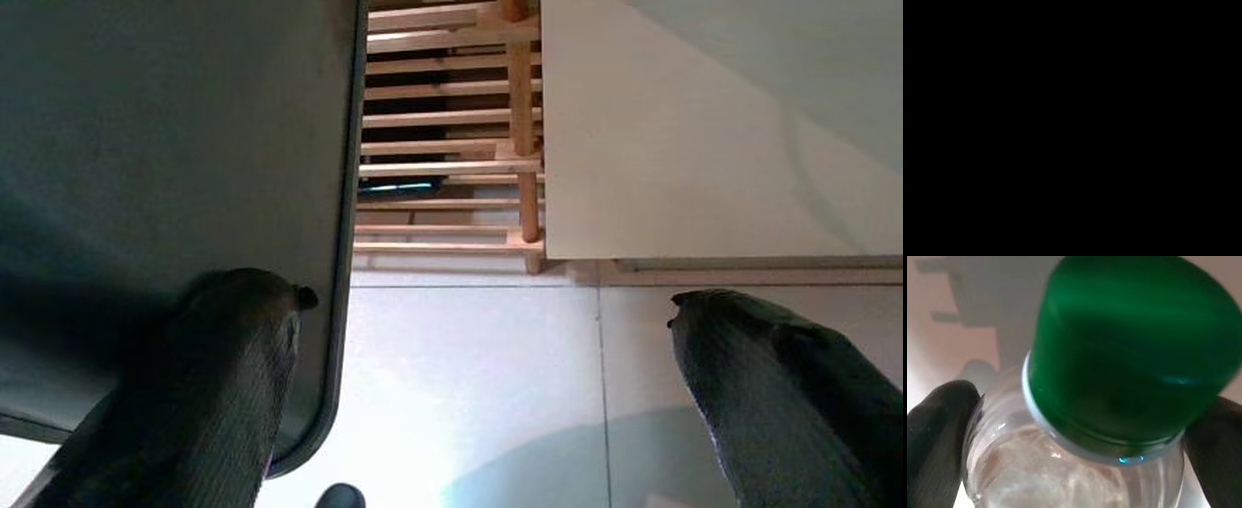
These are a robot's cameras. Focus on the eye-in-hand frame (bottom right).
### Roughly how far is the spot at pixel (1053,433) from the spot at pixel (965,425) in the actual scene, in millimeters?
24 mm

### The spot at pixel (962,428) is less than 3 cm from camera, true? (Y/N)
N

